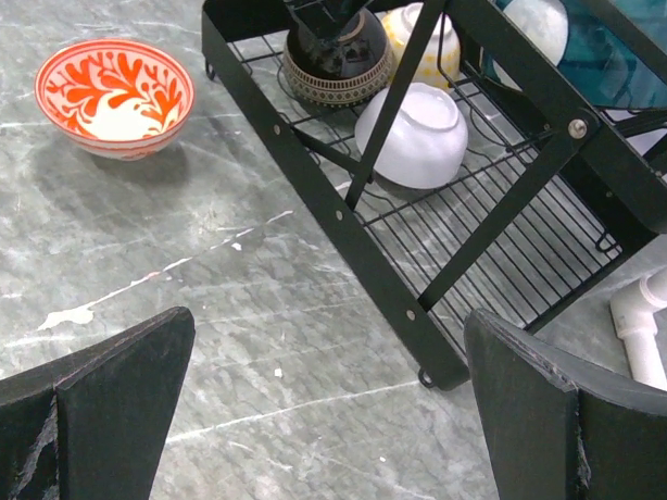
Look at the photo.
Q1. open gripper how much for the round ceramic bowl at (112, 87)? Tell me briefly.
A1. Around 11.6 cm across.

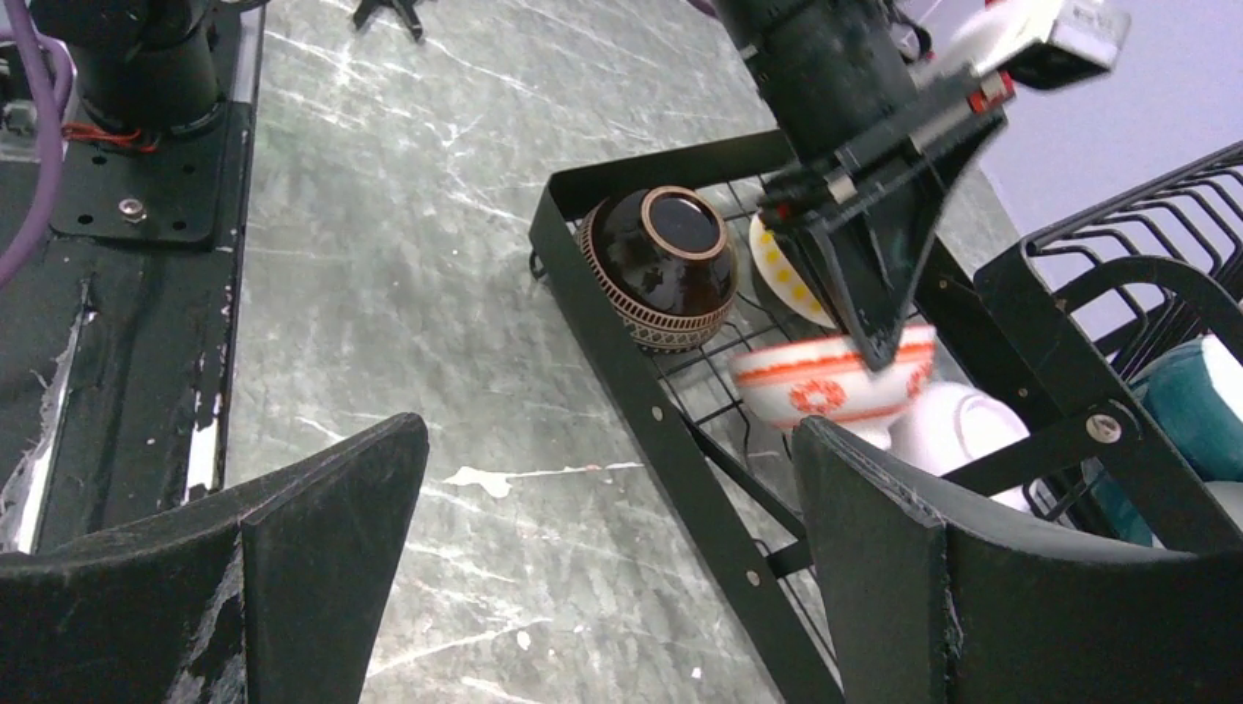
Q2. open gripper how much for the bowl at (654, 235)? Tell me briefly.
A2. Around 8.0 cm across.

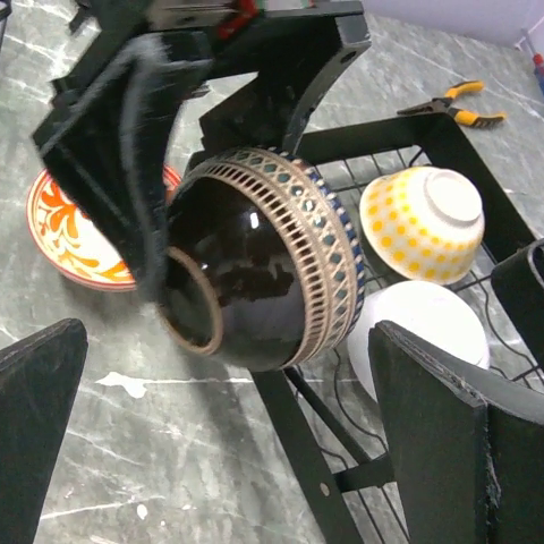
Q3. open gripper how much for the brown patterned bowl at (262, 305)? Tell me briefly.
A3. Around 8.2 cm across.

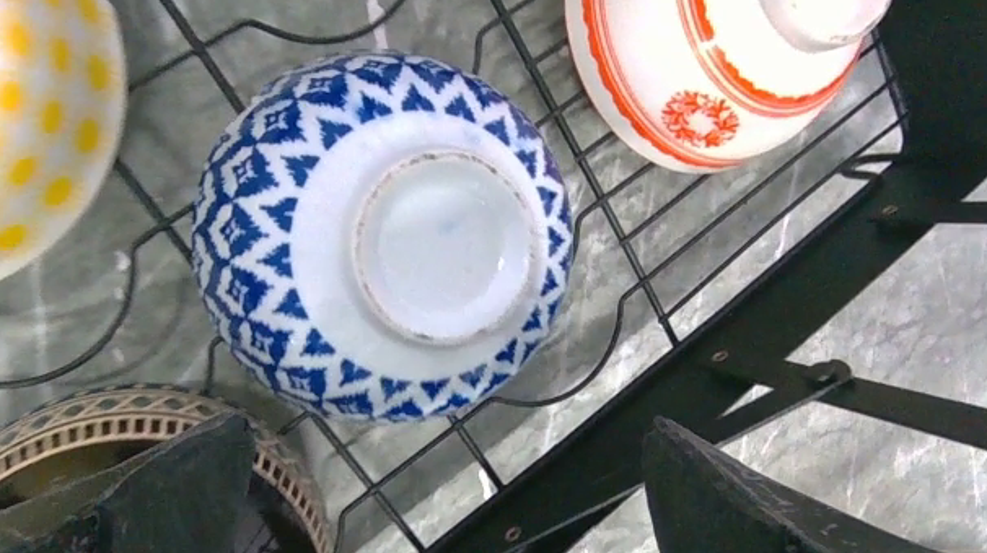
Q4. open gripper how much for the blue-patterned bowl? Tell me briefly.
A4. Around 10.2 cm across.

